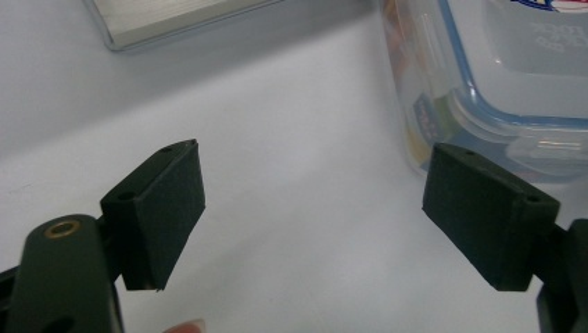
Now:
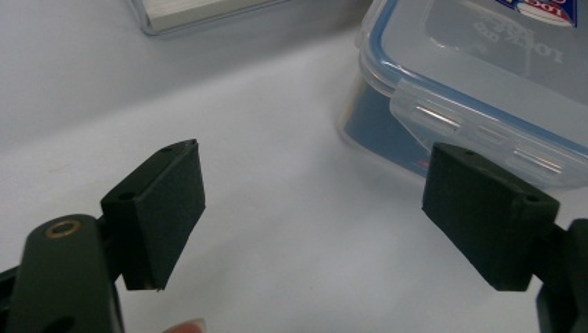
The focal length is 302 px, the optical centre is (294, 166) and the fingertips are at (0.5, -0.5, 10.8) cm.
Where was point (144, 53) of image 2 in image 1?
[110, 68]
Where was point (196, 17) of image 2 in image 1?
[160, 30]
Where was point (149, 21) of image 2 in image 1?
[111, 38]
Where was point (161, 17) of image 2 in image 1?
[124, 33]
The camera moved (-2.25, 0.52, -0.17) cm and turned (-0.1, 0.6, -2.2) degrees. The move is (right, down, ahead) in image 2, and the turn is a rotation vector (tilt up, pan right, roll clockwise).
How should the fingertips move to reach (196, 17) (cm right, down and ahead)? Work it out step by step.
Match in image 1: (160, 30)
Lens distortion: small
Corrected for the turn = (160, 30) rotated by (0.1, -0.6, 2.2) degrees = (161, 24)
Parallax in x = 161 − 196 = -35 px
Pixels from centre = 161 − 294 = -133 px
Depth = (focal length × move right − pixels from centre × move ahead) ÷ parallax = (302 × (-2.25) − (-133) × (-0.17)) ÷ (-35) = (-679.5 − 22.61) ÷ (-35) = -702.11 ÷ (-35) = 20.1 cm
Right of the camera = (x − centre x) × depth ÷ focal length = (196 − 294) × 20.1 ÷ 302 = -6.5 cm
Down from the camera = (y − centre y) × depth ÷ focal length = (17 − 166) × 20.1 ÷ 302 = -9.9 cm
Offset = (right, down, depth) − fingertips = (-6.5, -9.9, 20.1) − (0.5, -0.5, 10.8) = (-7.0, -9.4, 9.3) cm
Between the fingers? no
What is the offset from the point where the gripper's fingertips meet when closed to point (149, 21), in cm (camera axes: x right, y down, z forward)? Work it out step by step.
Match in image 1: (111, 38)
Lens distortion: small
Corrected for the turn = (111, 38) rotated by (0.1, -0.6, 2.2) degrees = (112, 30)
Parallax in x = 112 − 149 = -37 px
Pixels from centre = 112 − 294 = -182 px
Depth = (focal length × move right − pixels from centre × move ahead) ÷ parallax = (302 × (-2.25) − (-182) × (-0.17)) ÷ (-37) = (-679.5 − 30.94) ÷ (-37) = -710.44 ÷ (-37) = 19.2 cm
Right of the camera = (x − centre x) × depth ÷ focal length = (149 − 294) × 19.2 ÷ 302 = -9.2 cm
Down from the camera = (y − centre y) × depth ÷ focal length = (21 − 166) × 19.2 ÷ 302 = -9.2 cm
Offset = (right, down, depth) − fingertips = (-9.2, -9.2, 19.2) − (0.5, -0.5, 10.8) = (-9.7, -8.7, 8.4) cm
Between the fingers? no
